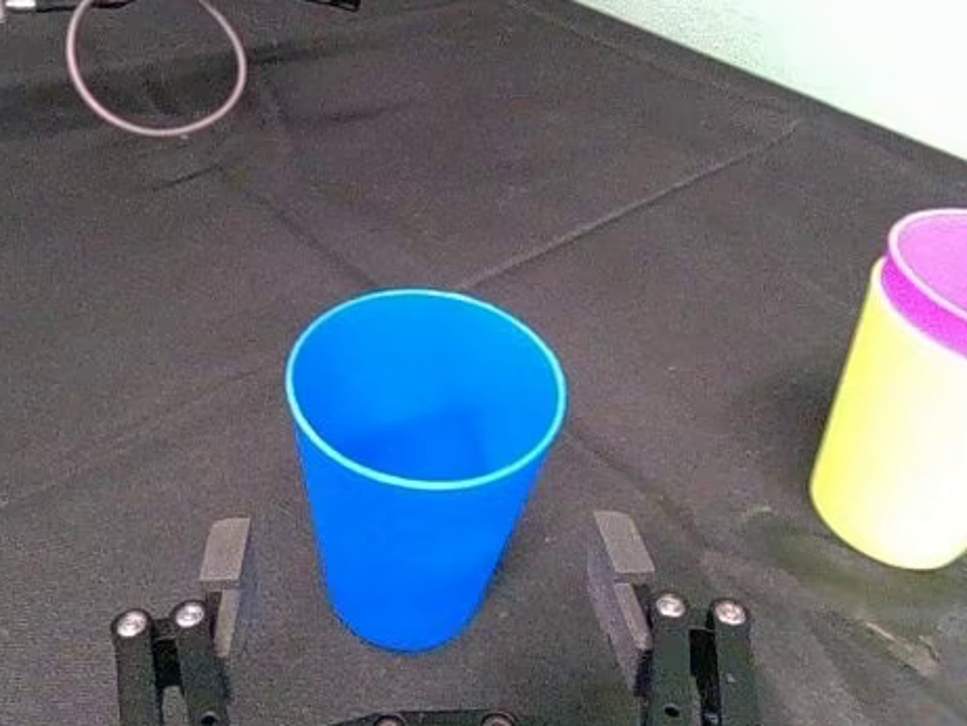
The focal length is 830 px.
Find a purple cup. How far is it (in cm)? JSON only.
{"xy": [955, 265], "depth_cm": 23.6}
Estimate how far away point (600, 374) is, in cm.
31.1
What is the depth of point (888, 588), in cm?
24.1
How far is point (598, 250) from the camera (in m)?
0.375
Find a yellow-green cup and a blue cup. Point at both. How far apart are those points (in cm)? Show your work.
Yellow-green cup: at (928, 443), depth ≈ 21.7 cm
Blue cup: at (428, 397), depth ≈ 23.2 cm
Gap across the image ≈ 13.2 cm
Depth gap = 23.2 - 21.7 = 1.5 cm
Distance = sqrt(gap across the image^2 + depth gap^2) = sqrt(13.2^2 + 1.5^2) = 13.3 cm
